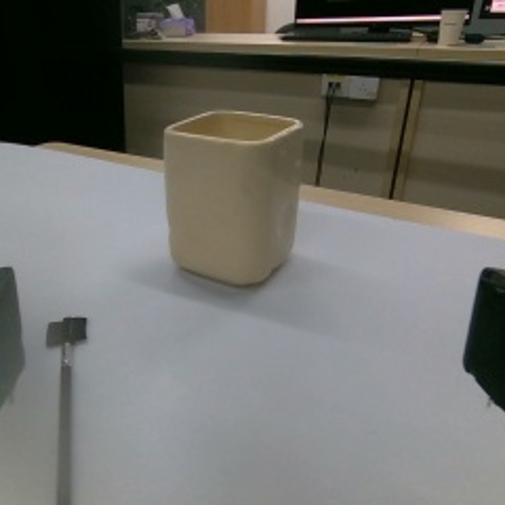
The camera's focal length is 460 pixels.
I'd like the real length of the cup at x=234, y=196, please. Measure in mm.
approx. 135 mm
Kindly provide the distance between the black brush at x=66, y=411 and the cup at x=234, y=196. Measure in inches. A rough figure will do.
approx. 6 in
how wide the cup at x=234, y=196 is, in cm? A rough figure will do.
approx. 10 cm
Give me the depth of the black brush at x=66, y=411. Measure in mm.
approx. 238 mm
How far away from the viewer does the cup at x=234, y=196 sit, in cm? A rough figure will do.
approx. 30 cm
